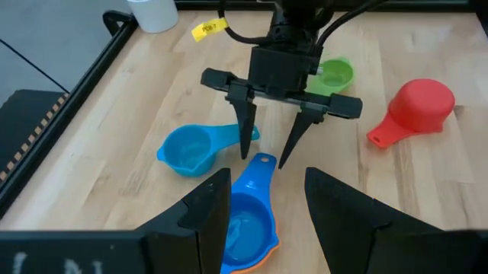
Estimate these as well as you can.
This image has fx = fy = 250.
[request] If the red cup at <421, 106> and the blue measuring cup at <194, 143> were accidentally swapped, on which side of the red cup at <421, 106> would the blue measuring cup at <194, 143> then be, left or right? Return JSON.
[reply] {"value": "right"}
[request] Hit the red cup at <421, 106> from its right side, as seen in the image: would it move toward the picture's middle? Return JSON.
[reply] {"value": "yes"}
